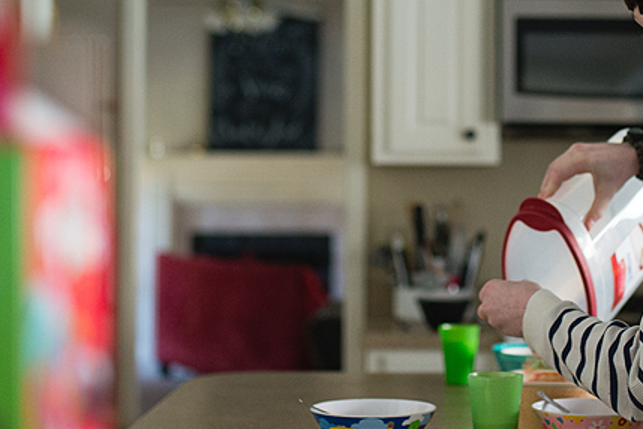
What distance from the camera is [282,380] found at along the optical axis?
73.9 inches

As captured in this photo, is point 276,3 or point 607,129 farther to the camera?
point 276,3

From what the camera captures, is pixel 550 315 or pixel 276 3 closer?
pixel 550 315

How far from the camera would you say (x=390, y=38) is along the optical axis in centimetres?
314

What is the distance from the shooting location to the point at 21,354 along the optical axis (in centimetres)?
30

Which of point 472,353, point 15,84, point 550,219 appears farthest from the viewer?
point 472,353

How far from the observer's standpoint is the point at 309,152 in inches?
256

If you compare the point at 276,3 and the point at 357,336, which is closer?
the point at 357,336

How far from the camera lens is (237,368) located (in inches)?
211

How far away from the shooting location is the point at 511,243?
132 centimetres

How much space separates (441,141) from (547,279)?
1835 millimetres

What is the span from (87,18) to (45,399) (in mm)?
6808

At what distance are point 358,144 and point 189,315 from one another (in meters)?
2.66

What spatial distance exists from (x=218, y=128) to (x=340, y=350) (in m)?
2.72

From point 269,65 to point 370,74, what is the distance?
3.17 m

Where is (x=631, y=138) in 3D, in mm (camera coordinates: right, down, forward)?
(398, -96, 1339)

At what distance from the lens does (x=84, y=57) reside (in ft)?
1.07

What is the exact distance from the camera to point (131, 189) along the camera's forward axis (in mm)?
3909

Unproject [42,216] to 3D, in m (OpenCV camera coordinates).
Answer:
(-0.08, 0.00, 0.31)

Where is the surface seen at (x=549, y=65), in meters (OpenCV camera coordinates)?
(0.66, -0.43, 3.03)

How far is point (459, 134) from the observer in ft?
10.3

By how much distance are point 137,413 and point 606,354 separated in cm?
360

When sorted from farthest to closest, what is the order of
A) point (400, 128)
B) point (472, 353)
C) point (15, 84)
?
point (400, 128) > point (472, 353) > point (15, 84)
